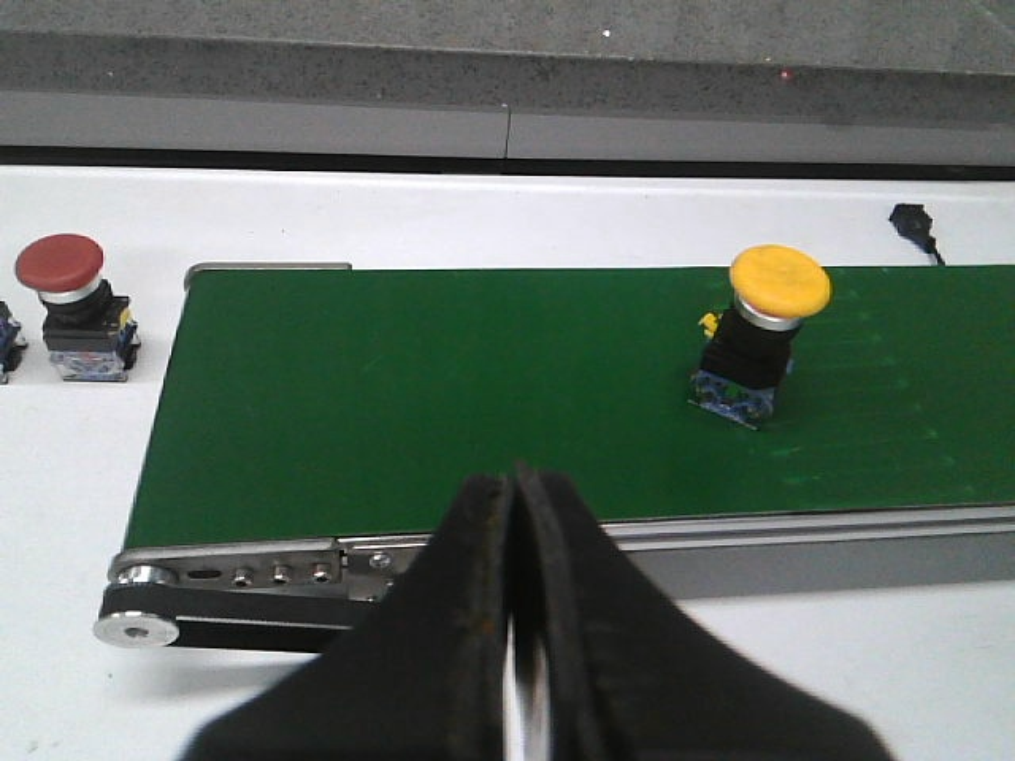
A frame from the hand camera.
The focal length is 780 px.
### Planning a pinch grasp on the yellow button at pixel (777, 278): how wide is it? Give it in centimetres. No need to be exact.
4 centimetres

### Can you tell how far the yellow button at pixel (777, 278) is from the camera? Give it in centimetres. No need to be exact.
31 centimetres

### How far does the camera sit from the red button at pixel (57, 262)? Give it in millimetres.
373 millimetres

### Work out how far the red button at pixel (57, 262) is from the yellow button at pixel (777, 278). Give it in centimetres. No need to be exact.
33 centimetres

